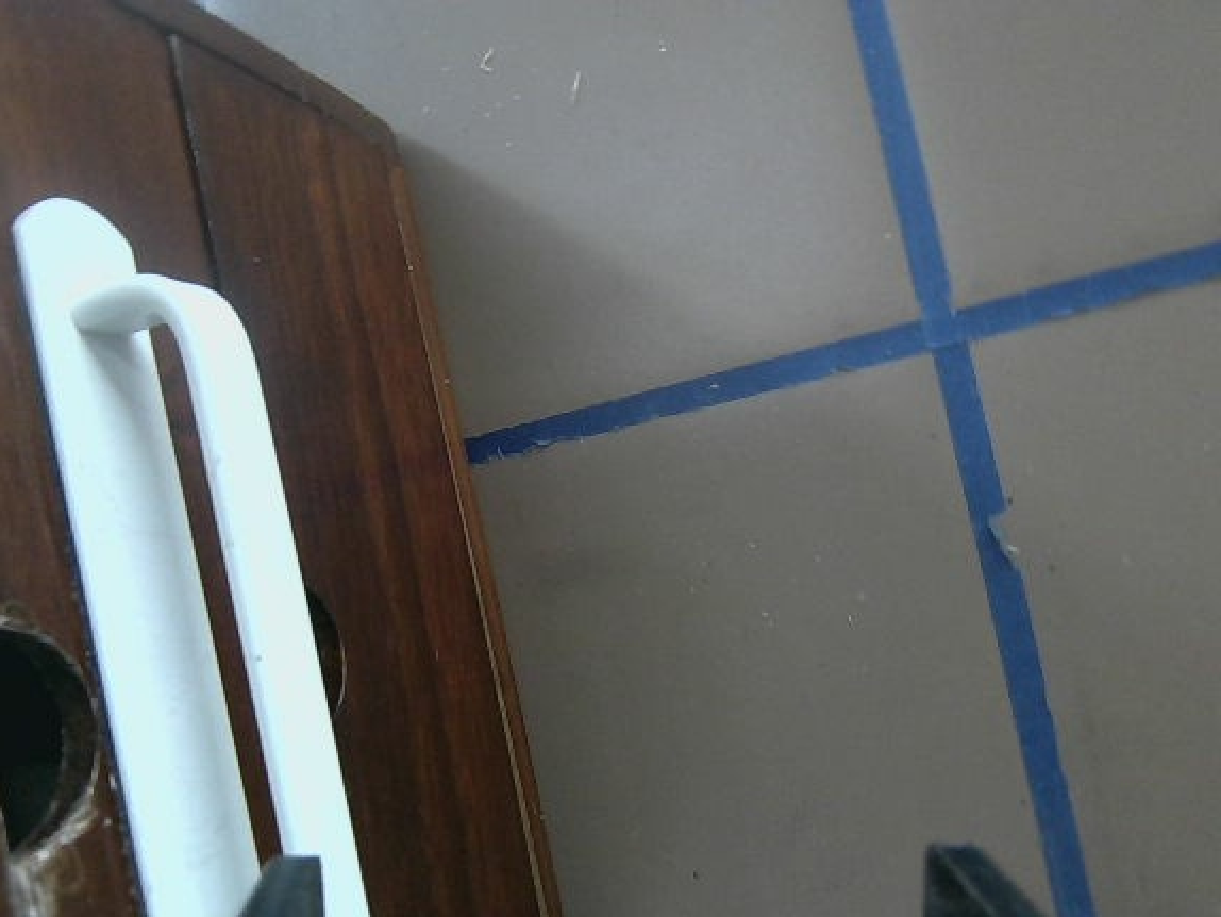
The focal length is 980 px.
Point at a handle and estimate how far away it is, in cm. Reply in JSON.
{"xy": [88, 298], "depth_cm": 19.6}
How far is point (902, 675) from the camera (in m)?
0.293
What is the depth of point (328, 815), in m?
0.186
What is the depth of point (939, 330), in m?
0.286
